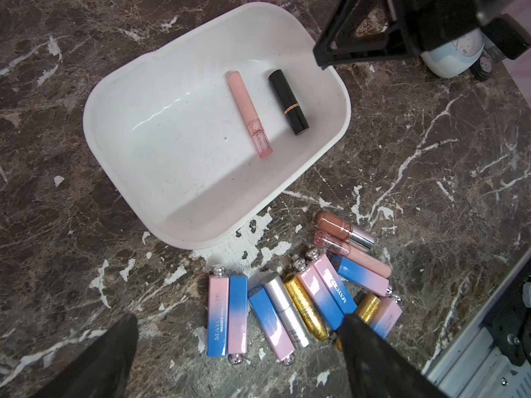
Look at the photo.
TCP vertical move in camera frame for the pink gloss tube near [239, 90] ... up
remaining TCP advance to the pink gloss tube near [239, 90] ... 9.1 in
